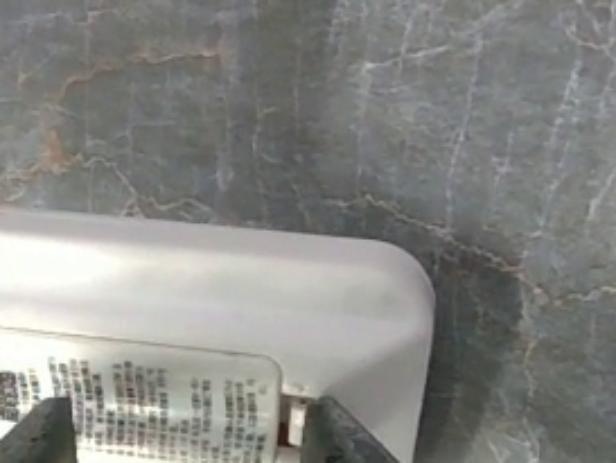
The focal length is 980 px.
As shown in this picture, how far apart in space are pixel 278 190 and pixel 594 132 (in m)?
0.064

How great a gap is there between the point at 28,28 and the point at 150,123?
5.7 cm

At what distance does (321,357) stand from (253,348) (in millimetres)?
10

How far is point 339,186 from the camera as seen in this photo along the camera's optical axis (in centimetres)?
17.9

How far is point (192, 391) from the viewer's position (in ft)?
0.483

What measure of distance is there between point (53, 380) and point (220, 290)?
0.031 m

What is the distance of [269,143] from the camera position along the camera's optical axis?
7.52 inches

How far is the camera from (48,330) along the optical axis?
0.482 ft

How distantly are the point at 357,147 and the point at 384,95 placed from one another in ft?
0.034

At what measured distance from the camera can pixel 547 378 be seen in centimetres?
15.3

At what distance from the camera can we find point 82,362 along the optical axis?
0.484 feet

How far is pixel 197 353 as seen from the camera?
145 mm

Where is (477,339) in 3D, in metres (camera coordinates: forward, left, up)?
(0.161, -0.027, -0.018)

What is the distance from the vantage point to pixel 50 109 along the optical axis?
24.4 cm

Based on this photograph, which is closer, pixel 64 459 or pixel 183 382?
pixel 64 459

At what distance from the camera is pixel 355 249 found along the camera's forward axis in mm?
150

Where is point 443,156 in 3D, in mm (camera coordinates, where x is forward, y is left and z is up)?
(164, -21, 12)

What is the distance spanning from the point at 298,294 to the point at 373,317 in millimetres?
11

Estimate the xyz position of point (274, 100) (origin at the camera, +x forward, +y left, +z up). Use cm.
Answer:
(18.9, 0.7, 2.5)
